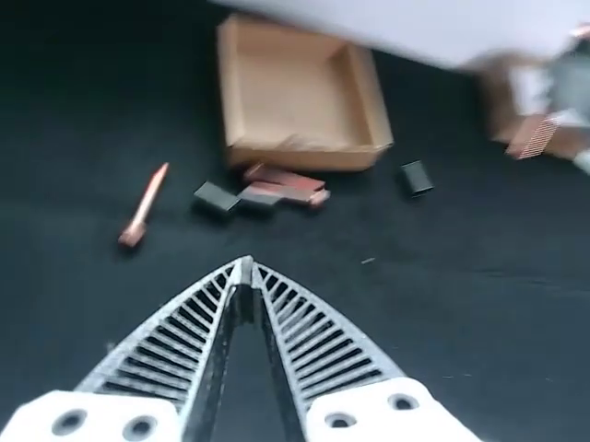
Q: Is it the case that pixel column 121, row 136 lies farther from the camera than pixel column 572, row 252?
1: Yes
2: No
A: 2: No
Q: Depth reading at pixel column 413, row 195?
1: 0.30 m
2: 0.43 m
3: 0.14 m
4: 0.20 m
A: 2: 0.43 m
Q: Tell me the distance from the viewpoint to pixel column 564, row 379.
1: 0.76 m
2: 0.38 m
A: 2: 0.38 m
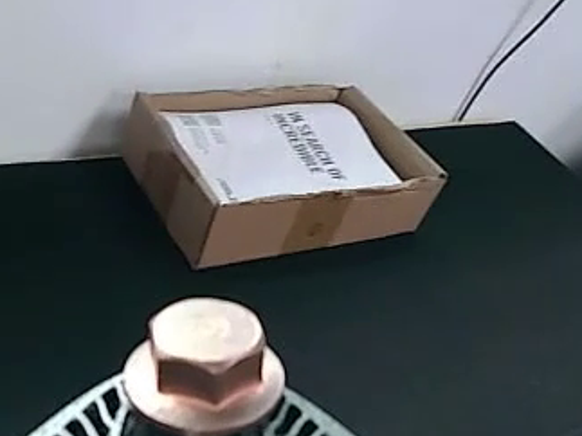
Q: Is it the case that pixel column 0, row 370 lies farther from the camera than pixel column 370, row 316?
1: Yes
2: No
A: 2: No
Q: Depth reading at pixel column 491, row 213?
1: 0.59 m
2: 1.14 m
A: 1: 0.59 m
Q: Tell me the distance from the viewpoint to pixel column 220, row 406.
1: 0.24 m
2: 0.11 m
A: 2: 0.11 m
